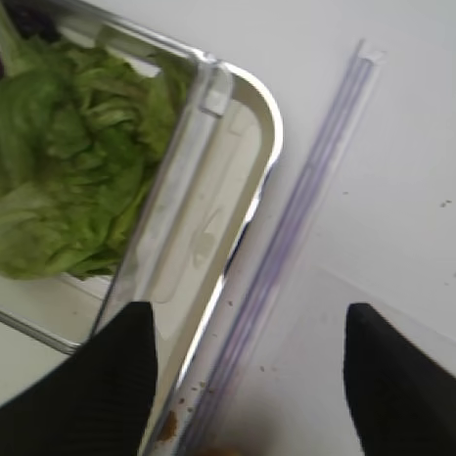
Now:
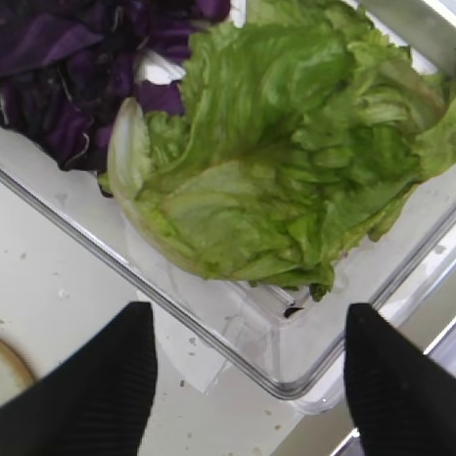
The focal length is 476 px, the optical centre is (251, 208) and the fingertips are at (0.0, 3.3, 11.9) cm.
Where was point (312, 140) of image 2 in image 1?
[63, 151]
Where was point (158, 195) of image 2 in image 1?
out of view
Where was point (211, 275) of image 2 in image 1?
[23, 275]
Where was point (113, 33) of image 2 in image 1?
out of view
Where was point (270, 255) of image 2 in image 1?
[68, 249]
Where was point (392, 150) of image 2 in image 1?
[124, 143]
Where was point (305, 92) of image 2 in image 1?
[43, 117]
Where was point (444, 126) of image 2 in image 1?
[152, 116]
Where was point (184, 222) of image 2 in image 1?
out of view
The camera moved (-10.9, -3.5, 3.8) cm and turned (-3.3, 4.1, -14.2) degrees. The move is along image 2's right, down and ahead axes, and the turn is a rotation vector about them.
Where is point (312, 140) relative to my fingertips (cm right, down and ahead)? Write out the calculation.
Match in image 1: (63, 151)
Lens distortion: small
Without the rotation = (63, 151) rotated by (3.3, -4.1, 14.2) degrees = (45, 70)
Disparity in x = 45 - 312 = -267 px
Pixels from centre = 45 - 251 = -206 px
Depth = (focal length × move right - pixels from centre × move ahead) / disparity = (476 × (-10.9) - (-206) × 3.8) / (-267) = (-5188.4 - (-782.8)) / (-267) = -4405.6 / (-267) = 16.5 cm
Right of the camera = (x - centre x) × depth / focal length = (312 - 251) × 16.5 / 476 = 2.1 cm
Down from the camera = (y - centre y) × depth / focal length = (140 - 208) × 16.5 / 476 = -2.4 cm
From the fingertips = (right, down, depth) - fingertips = (2.1, -2.4, 16.5) - (0.0, 3.3, 11.9) = (2.1, -5.7, 4.6) cm
Would closing now pinch that exact spot? no
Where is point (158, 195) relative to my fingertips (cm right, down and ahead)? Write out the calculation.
Match in image 1: out of view, so can't triangulate
Depth ≈ 18.1 cm
Right of the camera = (x - centre x) × depth / focal length = (158 - 251) × 18.1 / 476 = -3.5 cm
Down from the camera = (y - centre y) × depth / focal length = (195 - 208) × 18.1 / 476 = -0.5 cm
From the fingertips = (right, down, depth) - fingertips = (-3.5, -0.5, 18.1) - (0.0, 3.3, 11.9) = (-3.5, -3.8, 6.2) cm
Would closing now pinch that exact spot? no
